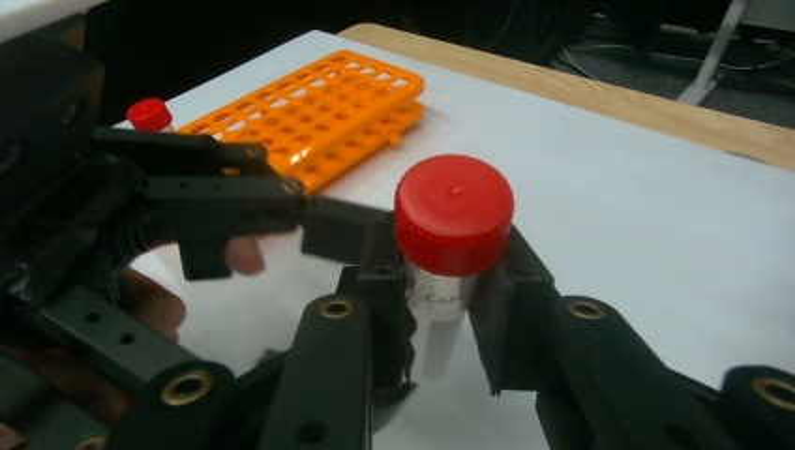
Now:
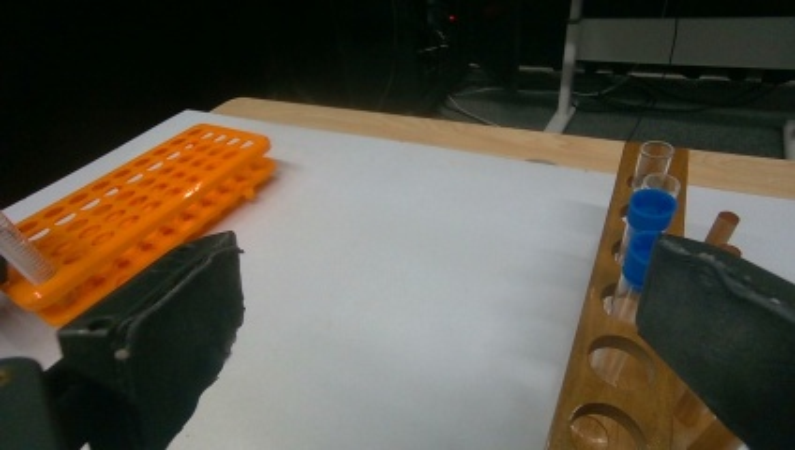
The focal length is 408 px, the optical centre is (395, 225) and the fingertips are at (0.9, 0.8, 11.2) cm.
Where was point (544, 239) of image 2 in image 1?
[769, 265]
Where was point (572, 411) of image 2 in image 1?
out of view
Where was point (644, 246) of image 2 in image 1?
out of view
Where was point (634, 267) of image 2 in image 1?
out of view
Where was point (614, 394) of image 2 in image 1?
out of view
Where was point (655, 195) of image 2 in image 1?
out of view
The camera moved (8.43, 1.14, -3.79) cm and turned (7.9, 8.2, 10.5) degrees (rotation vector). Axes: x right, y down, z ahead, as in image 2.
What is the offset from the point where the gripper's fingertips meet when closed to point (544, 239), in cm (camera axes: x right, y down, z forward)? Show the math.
In image 1: (769, 265)
Lens distortion: small
With the camera's turn undone = (769, 265) rotated by (-7.9, -8.2, -10.5) degrees = (683, 257)
Parallax in x = 683 − 544 = 139 px
Pixels from centre = 683 − 395 = 288 px
Depth = (focal length × move right − pixels from centre × move ahead) / parallax = (408 × 8.43 − 288 × (-3.79)) / 139 = (3439.44 − (-1091.52)) / 139 = 4530.96 / 139 = 32.6 cm
Right of the camera = (x − centre x) × depth / focal length = (544 − 395) × 32.6 / 408 = 11.9 cm
Down from the camera = (y − centre y) × depth / focal length = (239 − 225) × 32.6 / 408 = 1.1 cm
Offset = (right, down, depth) − fingertips = (11.9, 1.1, 32.6) − (0.9, 0.8, 11.2) = (11.0, 0.3, 21.4) cm
Between the fingers? no
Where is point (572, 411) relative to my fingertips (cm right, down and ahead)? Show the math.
In image 1: out of view, so can't triangulate
Estimated depth ≈ 13.9 cm
Right of the camera = (x − centre x) × depth / focal length = (572 − 395) × 13.9 / 408 = 6.0 cm
Down from the camera = (y − centre y) × depth / focal length = (411 − 225) × 13.9 / 408 = 6.3 cm
Offset = (right, down, depth) − fingertips = (6.0, 6.3, 13.9) − (0.9, 0.8, 11.2) = (5.1, 5.5, 2.7) cm
Between the fingers? no
